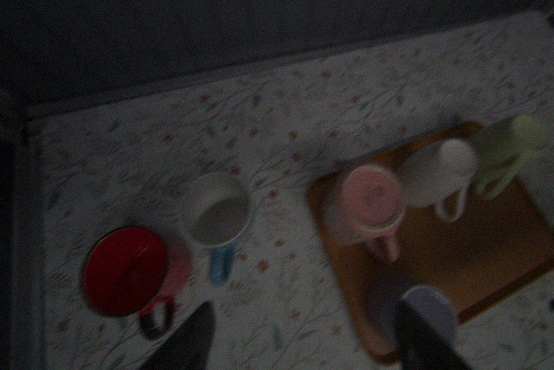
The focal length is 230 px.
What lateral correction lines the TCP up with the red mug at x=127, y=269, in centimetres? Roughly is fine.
24 centimeters left
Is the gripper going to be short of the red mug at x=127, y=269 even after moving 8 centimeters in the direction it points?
yes
